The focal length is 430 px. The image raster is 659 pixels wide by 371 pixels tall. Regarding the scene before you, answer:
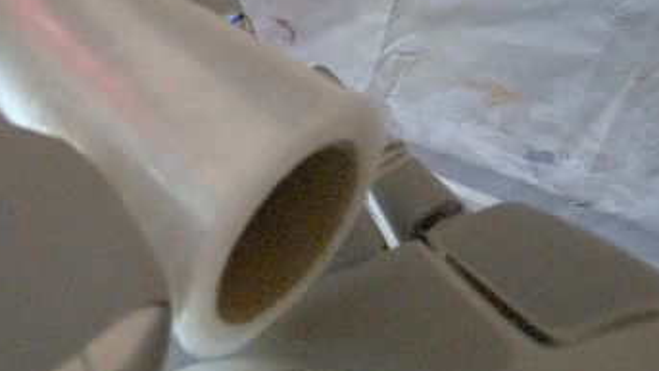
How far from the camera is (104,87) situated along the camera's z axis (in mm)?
64

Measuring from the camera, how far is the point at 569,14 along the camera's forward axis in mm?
399

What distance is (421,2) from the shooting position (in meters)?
0.473

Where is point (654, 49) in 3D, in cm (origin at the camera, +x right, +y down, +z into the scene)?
(22.9, -9.3, 37.0)

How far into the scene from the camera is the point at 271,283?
7.3 centimetres

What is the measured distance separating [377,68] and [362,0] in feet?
0.256

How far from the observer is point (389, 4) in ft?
1.621

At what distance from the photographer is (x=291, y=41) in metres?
0.573

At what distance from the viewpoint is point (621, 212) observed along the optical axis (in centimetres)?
37.9

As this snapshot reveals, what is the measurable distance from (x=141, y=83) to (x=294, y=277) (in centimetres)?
3.9

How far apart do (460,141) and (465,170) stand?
0.026 meters

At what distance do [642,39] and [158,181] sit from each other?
0.413 m

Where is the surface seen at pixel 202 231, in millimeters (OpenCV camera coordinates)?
(-18, 6, 57)

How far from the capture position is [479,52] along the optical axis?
0.439 m

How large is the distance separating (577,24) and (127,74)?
41.5cm

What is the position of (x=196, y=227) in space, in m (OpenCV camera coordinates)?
(-0.018, 0.005, 0.057)

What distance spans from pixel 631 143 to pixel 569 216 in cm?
6.4

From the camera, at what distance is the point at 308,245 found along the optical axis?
0.076 meters
